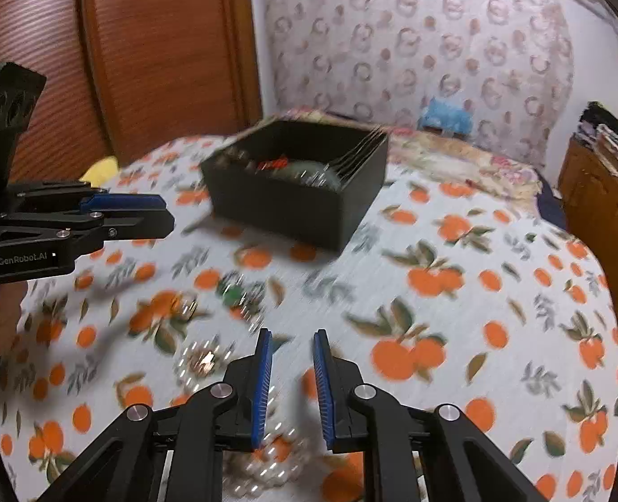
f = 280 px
How far off is the spot at (480,167) from whoever took this picture?
A. 100 centimetres
B. 174 centimetres
C. 33 centimetres
D. 58 centimetres
A
How far off is the spot at (97,266) from whoever took this picture?
A. 9 centimetres
B. 21 centimetres
C. 14 centimetres
D. 31 centimetres
B
closer to camera: the spot at (390,341) or the spot at (265,40)?
A. the spot at (265,40)
B. the spot at (390,341)
B
the spot at (349,356) further than 6 centimetres from cam
A. No
B. Yes
B
Which has the lower depth value, the spot at (280,43) or the spot at (161,107)?
A. the spot at (161,107)
B. the spot at (280,43)
A
how far the spot at (390,341) from the spot at (349,356)
A. 3 centimetres
B. 4 centimetres
A
How far are the spot at (480,167) and the spot at (265,40) from each other?
A. 192 centimetres
B. 126 centimetres
A
